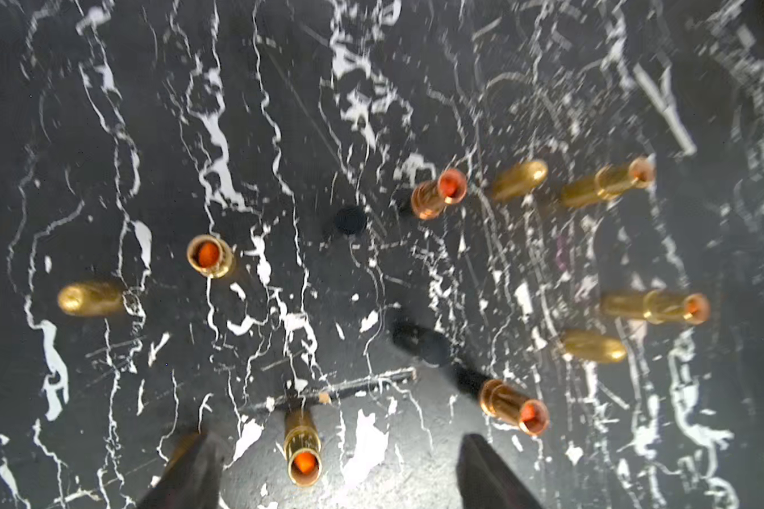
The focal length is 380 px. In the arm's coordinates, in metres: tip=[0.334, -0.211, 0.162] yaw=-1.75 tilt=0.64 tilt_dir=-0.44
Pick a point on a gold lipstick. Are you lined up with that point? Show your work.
Gold lipstick: pixel (304, 451)
Where the gripper would land if it went straight down: (301, 362)
Offset right in the image ≈ -0.002 m
Offset up in the image ≈ -0.033 m
Image right, in the arm's axes = (cos(yaw), sin(yaw)) = (cos(-1.75), sin(-1.75)) = (-0.178, -0.984)
Image up, in the arm's axes = (-sin(yaw), cos(yaw)) = (0.984, -0.178)
Move = offset right × image right + offset up × image up = -0.002 × (-0.178, -0.984) + (-0.033) × (0.984, -0.178) = (-0.032, 0.008) m
New position = tip + move = (0.334, -0.211) + (-0.032, 0.008) = (0.302, -0.203) m
Length of the move = √((-0.032)² + 0.008²) = 0.033 m
Lined up (within 0.02 m)? 0.033 ≥ 0.02, so no
